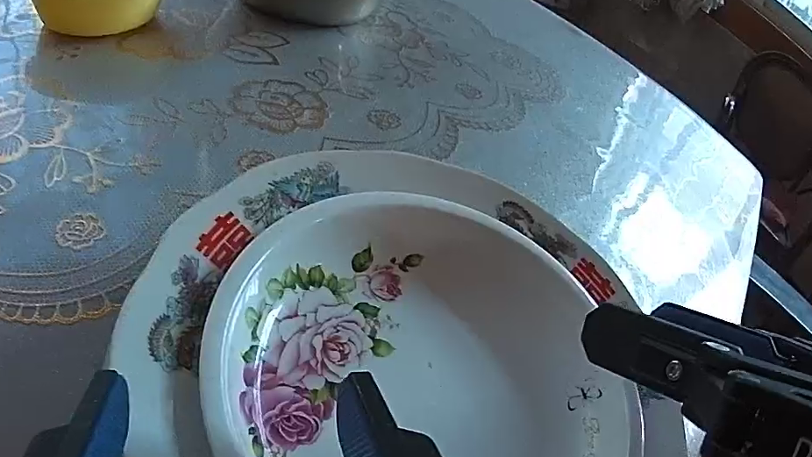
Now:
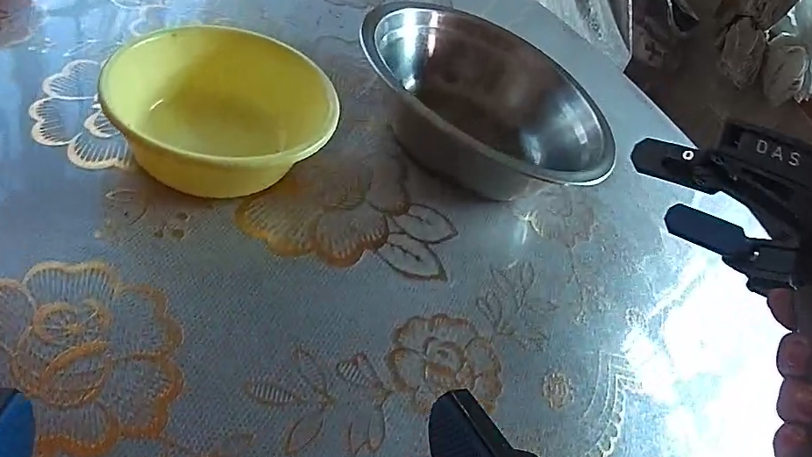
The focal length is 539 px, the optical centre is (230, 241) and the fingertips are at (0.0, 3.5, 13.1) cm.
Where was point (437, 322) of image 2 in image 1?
[270, 83]
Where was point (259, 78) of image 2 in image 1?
out of view
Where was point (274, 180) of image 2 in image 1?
[142, 20]
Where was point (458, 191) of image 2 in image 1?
[292, 23]
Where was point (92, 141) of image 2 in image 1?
[14, 25]
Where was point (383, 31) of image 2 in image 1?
out of view
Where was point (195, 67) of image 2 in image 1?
out of view
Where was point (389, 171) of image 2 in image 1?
[237, 18]
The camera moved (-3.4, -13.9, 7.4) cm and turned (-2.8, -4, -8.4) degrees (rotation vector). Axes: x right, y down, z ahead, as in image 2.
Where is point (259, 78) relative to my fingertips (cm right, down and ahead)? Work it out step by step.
Match in image 1: out of view, so can't triangulate
Estimated depth ≈ 28.2 cm
Right of the camera ≈ 1.6 cm
Down from the camera ≈ -8.8 cm
Offset = (right, down, depth) - fingertips = (1.6, -8.8, 28.2) - (0.0, 3.5, 13.1) = (1.6, -12.3, 15.1) cm
Is that point where the fingertips would close? no
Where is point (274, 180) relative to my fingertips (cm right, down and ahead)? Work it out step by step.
Match in image 1: (142, 20)
Lens distortion: too large to triangulate
Estimated depth ≈ 25.2 cm
Right of the camera = (x - centre x) * depth / focal length = (274 - 230) * 25.2 / 539 = 2.1 cm
Down from the camera = (y - centre y) * depth / focal length = (180 - 241) * 25.2 / 539 = -2.9 cm
Offset = (right, down, depth) - fingertips = (2.1, -2.9, 25.2) - (0.0, 3.5, 13.1) = (2.1, -6.4, 12.1) cm
Is that point where the fingertips would close? no
